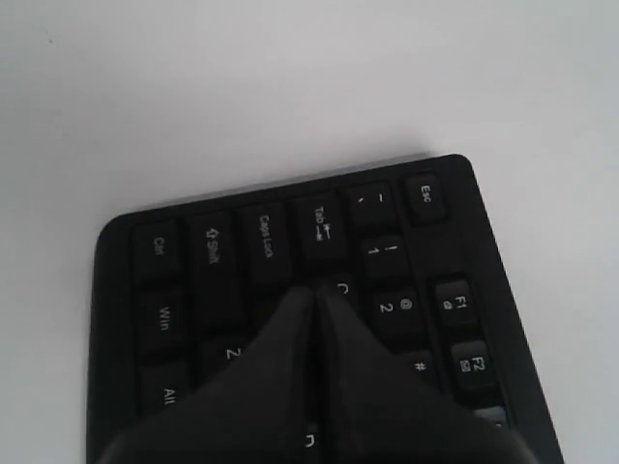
The forward distance from the fingertips along the approach axis to the keyboard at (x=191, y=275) is 45 millimetres.
Laterally, the keyboard lies away from the gripper tips by 41 millimetres to the left.
